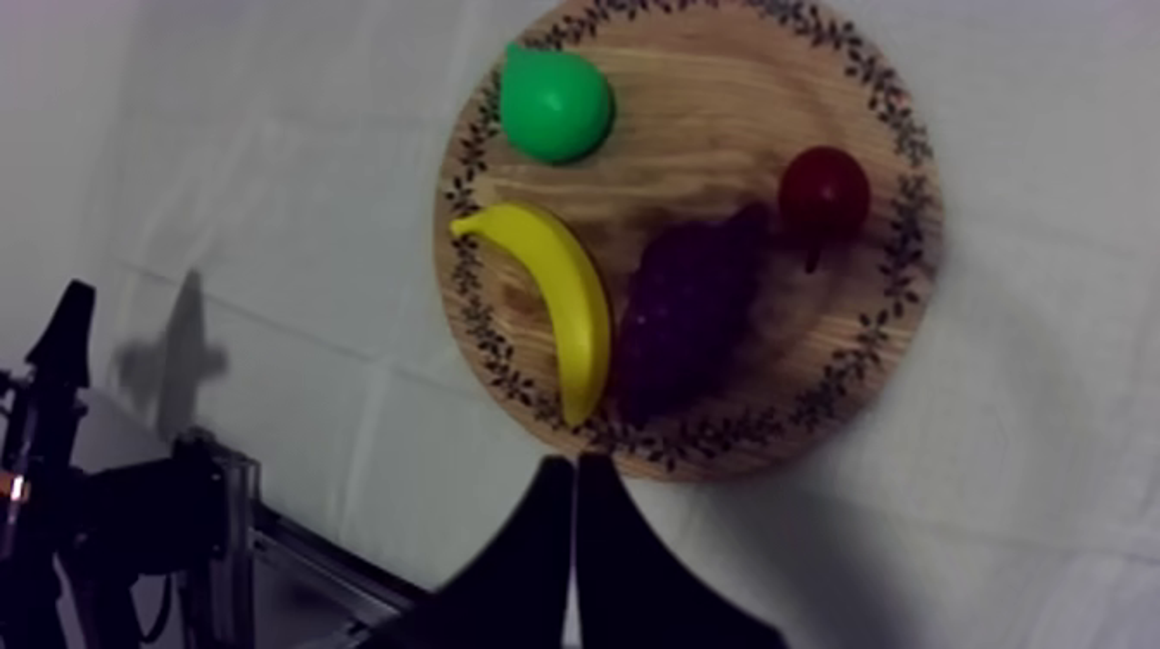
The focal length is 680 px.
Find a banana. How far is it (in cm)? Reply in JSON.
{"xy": [549, 297], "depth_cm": 36.6}
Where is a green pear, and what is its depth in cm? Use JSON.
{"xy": [556, 102], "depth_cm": 35.1}
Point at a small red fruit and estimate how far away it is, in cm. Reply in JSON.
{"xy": [825, 187], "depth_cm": 31.1}
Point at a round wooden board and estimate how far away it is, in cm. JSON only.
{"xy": [691, 102], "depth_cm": 37.7}
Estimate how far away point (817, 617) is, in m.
0.35
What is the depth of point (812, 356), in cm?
34.6
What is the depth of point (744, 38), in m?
0.36
